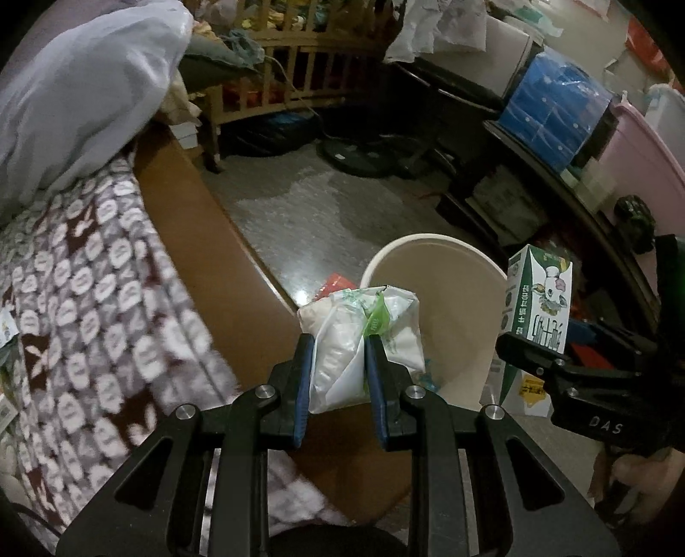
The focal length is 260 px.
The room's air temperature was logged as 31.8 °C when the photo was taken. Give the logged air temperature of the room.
The room's logged air temperature was 31.8 °C.
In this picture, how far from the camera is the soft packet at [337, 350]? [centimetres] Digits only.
11.2
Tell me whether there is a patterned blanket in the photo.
Yes, a patterned blanket is spread out on the left.
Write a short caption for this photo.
A black gripper holds a crumpled white packet beside a round bin in a cluttered room.
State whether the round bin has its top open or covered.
The round bin's top is open.
